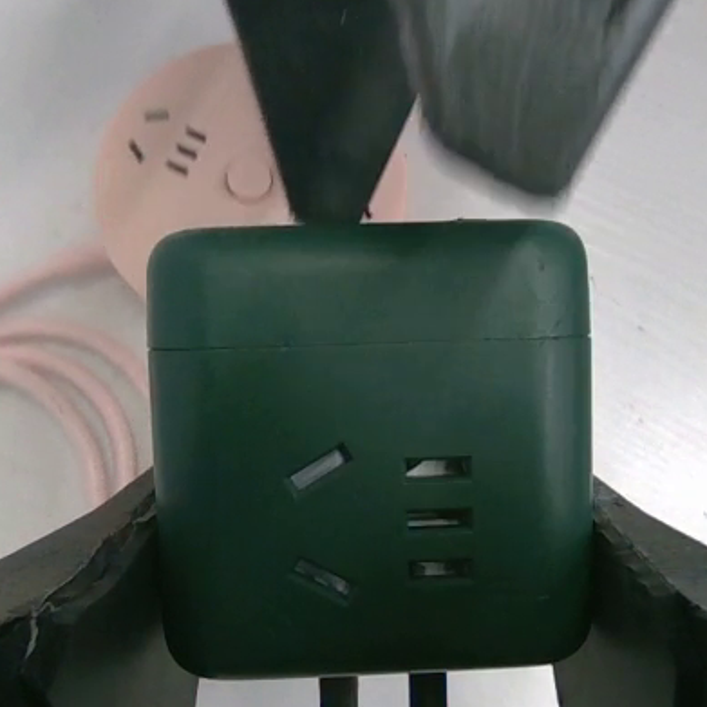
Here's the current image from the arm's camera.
With two side-by-side cameras at this spot, which would have the bigger pixel offset between views: the pink round socket at (192,136) or the dark green cube socket at (371,454)?
The dark green cube socket

For a grab at the centre of this view, which way should the robot correct to get the pink round socket at (192,136), left or right?
Left

Is `depth(the pink round socket at (192,136)) - depth(the dark green cube socket at (371,454))` positive or negative?
Positive

Does a push to the left in the image carry the pink round socket at (192,136) toward or away from the dark green cube socket at (371,454)?
Away from

Trimming the image from the bottom edge upward, which of the dark green cube socket at (371,454) or the pink round socket at (192,136) stays visible longer?
The pink round socket

